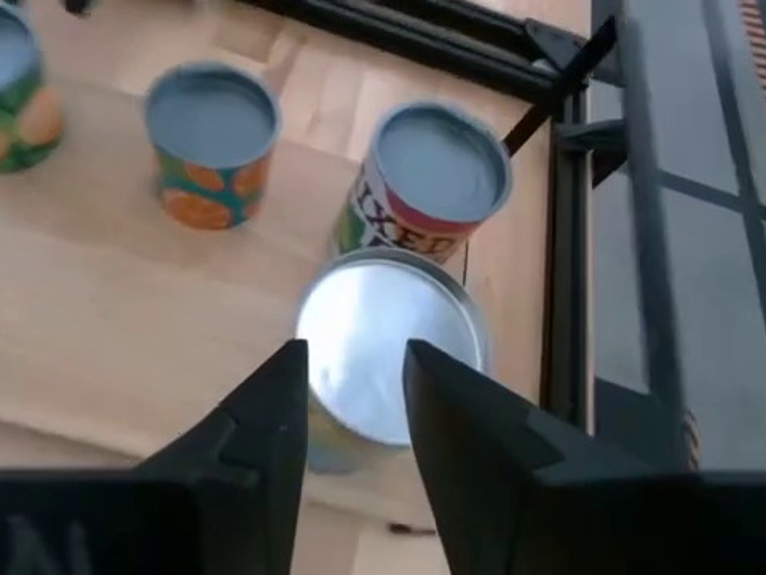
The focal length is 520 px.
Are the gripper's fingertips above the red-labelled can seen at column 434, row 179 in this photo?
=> No.
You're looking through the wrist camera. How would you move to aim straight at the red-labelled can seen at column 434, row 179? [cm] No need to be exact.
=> 4 centimetres right and 2 centimetres up, then it's aligned.
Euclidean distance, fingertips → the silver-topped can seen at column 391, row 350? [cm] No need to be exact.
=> I'd put it at 6 centimetres.
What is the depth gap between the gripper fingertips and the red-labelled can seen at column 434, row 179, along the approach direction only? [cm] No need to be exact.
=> The red-labelled can seen at column 434, row 179: 13 centimetres.
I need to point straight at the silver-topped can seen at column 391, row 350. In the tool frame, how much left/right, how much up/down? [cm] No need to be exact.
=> The in-plane displacement from the gripper axis to the silver-topped can seen at column 391, row 350 amounts to 2 centimetres right and 2 centimetres down.
